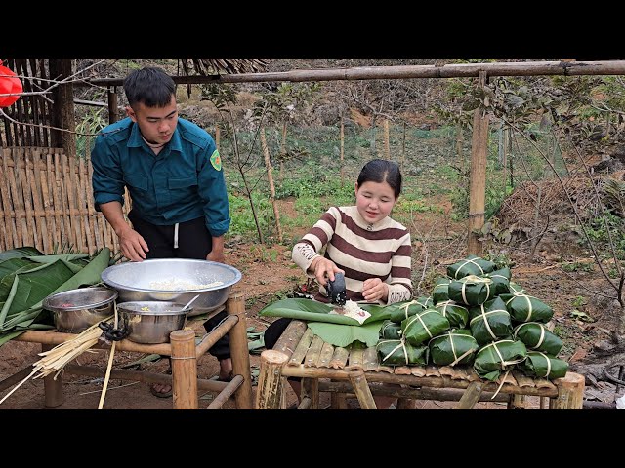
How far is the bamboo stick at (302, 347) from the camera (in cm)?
235.2
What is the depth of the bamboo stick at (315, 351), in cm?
229.5
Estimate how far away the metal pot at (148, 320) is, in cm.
220.7
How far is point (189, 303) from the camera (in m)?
2.29
